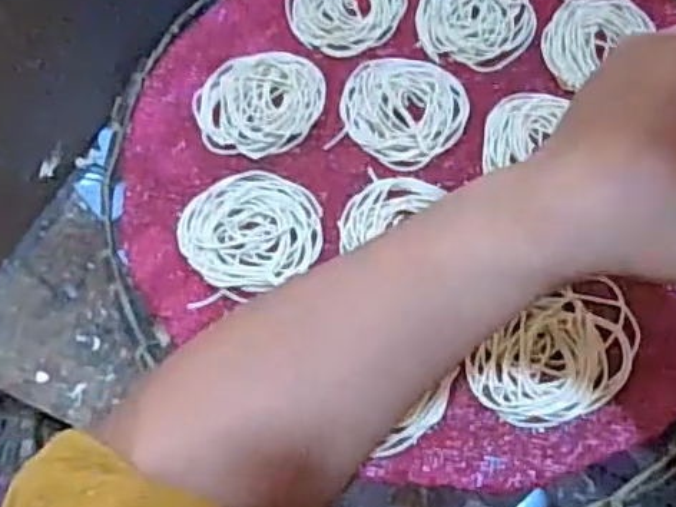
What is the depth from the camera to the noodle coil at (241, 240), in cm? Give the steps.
Opposite edges: (175, 232), (323, 232)
Physical span across the line of sight ~ 8.0 cm
Span in the image = 323 - 175 = 148 px
Focal length ~ 800 px
Depth = focal length * physical span / span in the image = 800 * 8.0 / 148 = 43.2 cm
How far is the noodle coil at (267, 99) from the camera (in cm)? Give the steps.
Opposite edges: (192, 103), (325, 103)
Physical span across the line of sight ~ 7.8 cm
Span in the image = 325 - 192 = 133 px
Depth = focal length * physical span / span in the image = 800 * 7.8 / 133 = 46.9 cm
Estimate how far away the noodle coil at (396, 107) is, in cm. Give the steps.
Opposite edges: (339, 115), (469, 115)
Physical span across the line of sight ~ 7.7 cm
Span in the image = 469 - 339 = 130 px
Depth = focal length * physical span / span in the image = 800 * 7.7 / 130 = 47.4 cm
